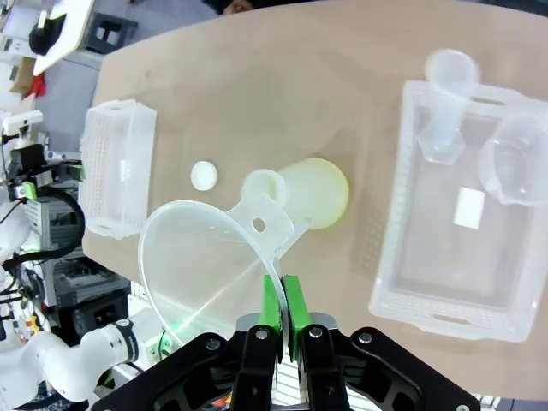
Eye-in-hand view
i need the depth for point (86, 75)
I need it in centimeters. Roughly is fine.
Estimated at 229 centimeters.
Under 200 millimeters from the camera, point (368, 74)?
No.
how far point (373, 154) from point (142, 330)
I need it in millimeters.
Approximately 738 millimeters.
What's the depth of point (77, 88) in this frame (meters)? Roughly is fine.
The depth is 2.37 meters.
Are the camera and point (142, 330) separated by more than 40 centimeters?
Yes.
